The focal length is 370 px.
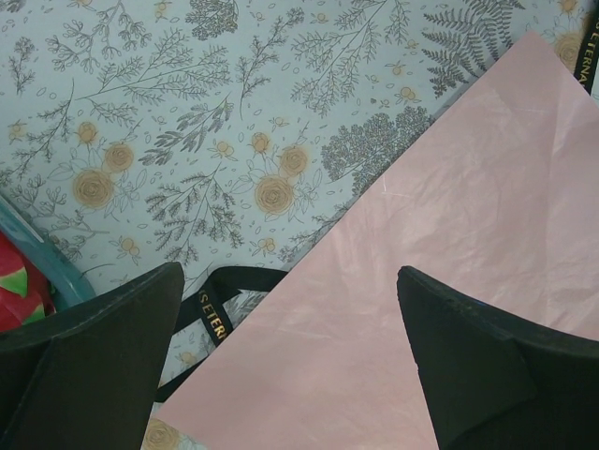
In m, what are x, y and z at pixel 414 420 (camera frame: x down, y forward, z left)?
(0.213, 0.405, -0.136)

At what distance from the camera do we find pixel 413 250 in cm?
39.3

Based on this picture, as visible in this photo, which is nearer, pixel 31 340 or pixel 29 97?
pixel 31 340

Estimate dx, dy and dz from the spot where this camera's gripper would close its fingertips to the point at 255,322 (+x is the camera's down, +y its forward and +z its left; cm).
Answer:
(7.6, 22.0, 3.5)

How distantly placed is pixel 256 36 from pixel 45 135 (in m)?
0.234

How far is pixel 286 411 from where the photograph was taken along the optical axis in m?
0.389

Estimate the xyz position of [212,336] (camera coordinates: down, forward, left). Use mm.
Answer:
(107, 366, 79)

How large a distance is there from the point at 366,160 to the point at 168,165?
206 mm

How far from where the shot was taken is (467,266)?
40.0cm

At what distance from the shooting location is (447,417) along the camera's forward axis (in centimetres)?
10.2

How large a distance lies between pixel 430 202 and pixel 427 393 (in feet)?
0.994

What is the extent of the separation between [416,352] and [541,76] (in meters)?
0.393

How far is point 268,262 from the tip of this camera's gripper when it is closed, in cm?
23.7

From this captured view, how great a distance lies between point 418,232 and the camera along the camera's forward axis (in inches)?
15.45

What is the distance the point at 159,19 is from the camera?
36.5 cm

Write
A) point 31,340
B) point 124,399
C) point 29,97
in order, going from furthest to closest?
point 29,97 → point 124,399 → point 31,340

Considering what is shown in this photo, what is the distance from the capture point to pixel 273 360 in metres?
0.379

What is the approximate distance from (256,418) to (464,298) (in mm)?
345

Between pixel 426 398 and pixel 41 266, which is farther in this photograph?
pixel 41 266

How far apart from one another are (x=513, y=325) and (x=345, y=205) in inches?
12.17

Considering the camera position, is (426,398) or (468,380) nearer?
(468,380)

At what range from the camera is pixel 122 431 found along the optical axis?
0.323 feet

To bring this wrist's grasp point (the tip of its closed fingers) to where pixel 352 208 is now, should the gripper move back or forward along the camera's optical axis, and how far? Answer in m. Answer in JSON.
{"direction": "forward", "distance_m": 0.230}

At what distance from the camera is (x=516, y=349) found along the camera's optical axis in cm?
7.1

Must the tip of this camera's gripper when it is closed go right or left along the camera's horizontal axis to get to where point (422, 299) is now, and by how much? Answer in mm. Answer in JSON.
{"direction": "right", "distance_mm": 45}

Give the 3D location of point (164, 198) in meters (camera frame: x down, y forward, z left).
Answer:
(-0.031, 0.373, 0.130)

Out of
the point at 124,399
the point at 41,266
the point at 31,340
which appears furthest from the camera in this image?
the point at 41,266
